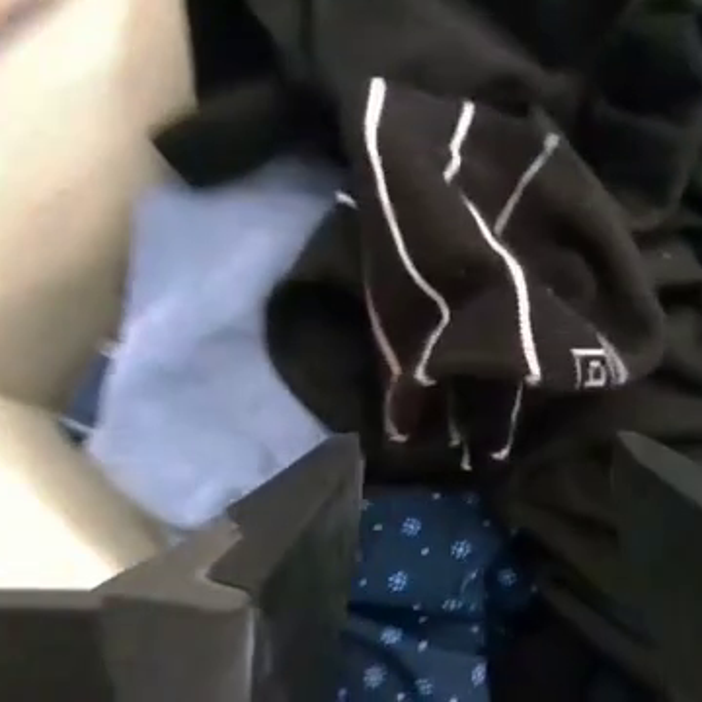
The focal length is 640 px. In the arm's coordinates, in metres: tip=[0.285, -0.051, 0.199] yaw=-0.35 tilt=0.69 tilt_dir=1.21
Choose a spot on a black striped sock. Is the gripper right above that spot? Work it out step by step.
Black striped sock: at (484, 254)
Spot straight below the gripper: (460, 499)
Offset right in the picture ≈ 0.001 m
Offset up in the picture ≈ 0.043 m
Picture right, in the arm's axes = (cos(yaw), sin(yaw)) = (cos(-0.35), sin(-0.35)) = (0.939, -0.343)
Picture up, in the arm's axes = (-sin(yaw), cos(yaw)) = (0.343, 0.939)
Move = offset right × picture right + offset up × picture up = 0.001 × (0.939, -0.343) + 0.043 × (0.343, 0.939) = (0.016, 0.040) m
Target = tip + move = (0.285, -0.051) + (0.016, 0.040) = (0.301, -0.011) m
Length of the move = √(0.016² + 0.040²) = 0.043 m
Lined up (within 0.02 m)? 0.043 ≥ 0.02, so no
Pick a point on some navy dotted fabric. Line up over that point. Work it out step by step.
Navy dotted fabric: at (424, 584)
Spot straight below the gripper: (460, 499)
Offset right in the picture ≈ -0.010 m
Offset up in the picture ≈ -0.021 m
Picture right, in the arm's axes = (cos(yaw), sin(yaw)) = (cos(-0.35), sin(-0.35)) = (0.939, -0.343)
Picture up, in the arm's axes = (-sin(yaw), cos(yaw)) = (0.343, 0.939)
Move = offset right × picture right + offset up × picture up = -0.010 × (0.939, -0.343) + (-0.021) × (0.343, 0.939) = (-0.017, -0.016) m
Target = tip + move = (0.285, -0.051) + (-0.017, -0.016) = (0.268, -0.067) m
Length of the move = √((-0.017)² + (-0.016)²) = 0.023 m
Already lined up (within 0.02 m)? 0.023 ≥ 0.02, so no
